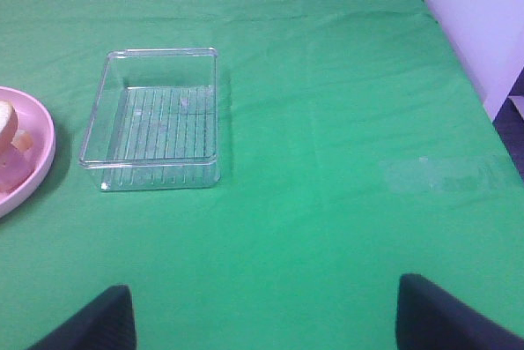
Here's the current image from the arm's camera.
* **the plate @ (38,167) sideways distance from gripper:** Left: 211 mm
